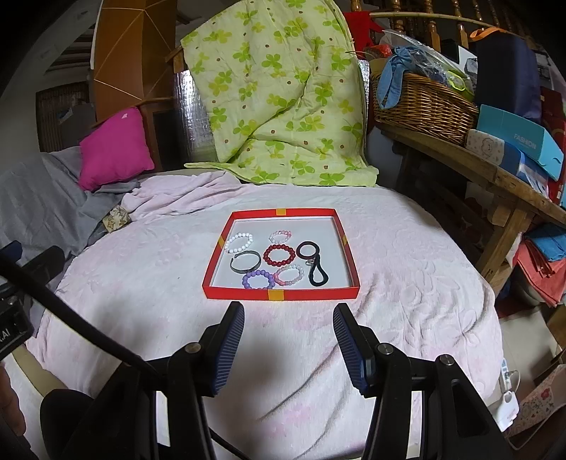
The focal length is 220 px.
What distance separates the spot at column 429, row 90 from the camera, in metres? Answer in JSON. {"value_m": 0.458}
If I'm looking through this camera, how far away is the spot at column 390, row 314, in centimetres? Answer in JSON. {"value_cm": 32.5}
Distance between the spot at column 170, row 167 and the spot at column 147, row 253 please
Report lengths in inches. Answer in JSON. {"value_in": 30.4}
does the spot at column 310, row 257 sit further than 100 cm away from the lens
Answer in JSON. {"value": false}
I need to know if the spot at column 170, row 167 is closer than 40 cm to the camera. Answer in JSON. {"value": false}
